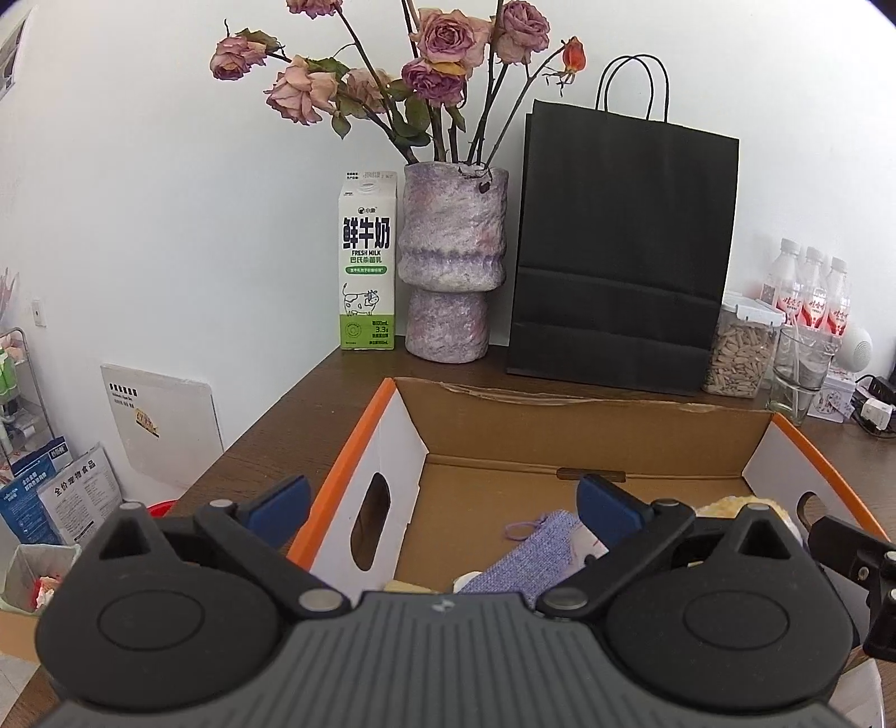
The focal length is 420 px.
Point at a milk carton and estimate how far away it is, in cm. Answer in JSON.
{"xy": [368, 200], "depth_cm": 47.8}
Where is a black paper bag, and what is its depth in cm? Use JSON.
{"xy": [626, 218], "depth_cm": 41.8}
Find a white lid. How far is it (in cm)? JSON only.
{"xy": [748, 309], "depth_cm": 41.1}
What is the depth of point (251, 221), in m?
0.611
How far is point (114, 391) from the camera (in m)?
0.848
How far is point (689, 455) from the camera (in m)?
0.302
